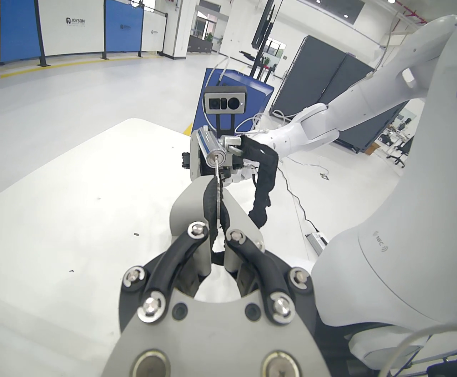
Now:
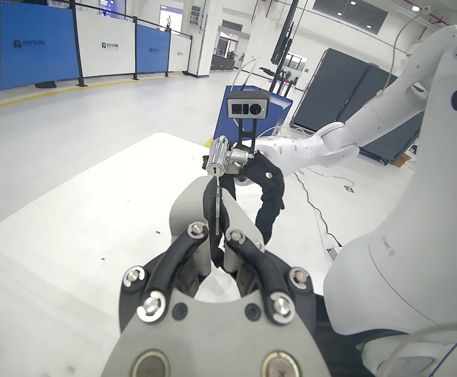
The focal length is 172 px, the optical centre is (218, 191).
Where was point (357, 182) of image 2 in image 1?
[331, 170]
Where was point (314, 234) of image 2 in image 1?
[293, 221]
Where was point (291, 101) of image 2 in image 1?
[272, 88]
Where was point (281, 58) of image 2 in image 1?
[261, 43]
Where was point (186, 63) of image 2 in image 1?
[161, 43]
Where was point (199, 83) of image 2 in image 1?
[175, 65]
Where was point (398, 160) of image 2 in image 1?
[369, 148]
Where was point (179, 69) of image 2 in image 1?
[154, 49]
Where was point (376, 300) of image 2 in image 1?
[368, 294]
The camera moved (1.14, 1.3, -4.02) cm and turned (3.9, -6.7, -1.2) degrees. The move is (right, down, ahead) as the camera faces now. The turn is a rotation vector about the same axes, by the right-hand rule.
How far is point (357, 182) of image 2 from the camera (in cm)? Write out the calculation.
In image 1: (331, 170)
Lens distortion: too large to triangulate
Estimated depth ~ 254.9 cm
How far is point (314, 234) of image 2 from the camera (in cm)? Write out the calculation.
In image 1: (293, 221)
Lens distortion: small
With the camera's turn undone = (293, 221) rotated by (-3.9, 6.7, 1.2) degrees = (319, 237)
Disparity in x = 319 - 314 = 5 px, too small to triangulate
Estimated depth ~ 144.8 cm
